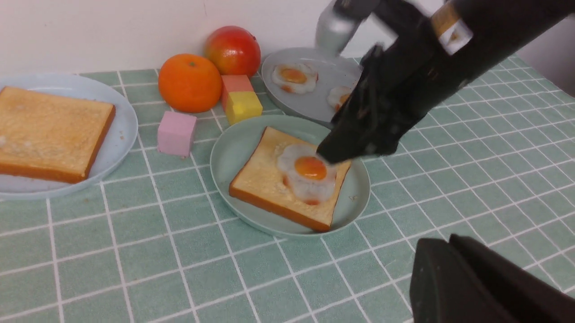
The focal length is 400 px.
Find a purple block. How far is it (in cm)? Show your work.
Pixel: (176, 128)
Opposite edges: (171, 154), (179, 113)
Size in pixels = sqrt((179 - 171)^2 + (154 - 113)^2) = 42 px
Actual size ≈ 4.8 cm
Depth = focal length * actual size / size in pixels = 400 * 4.8 / 42 = 45.7 cm
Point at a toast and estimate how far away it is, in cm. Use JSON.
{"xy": [55, 126], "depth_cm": 42.3}
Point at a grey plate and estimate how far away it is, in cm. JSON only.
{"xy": [306, 106], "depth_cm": 59.5}
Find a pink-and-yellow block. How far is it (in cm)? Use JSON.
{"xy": [242, 106], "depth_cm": 49.8}
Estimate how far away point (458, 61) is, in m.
0.26
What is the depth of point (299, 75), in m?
0.62
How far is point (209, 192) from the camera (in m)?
0.44
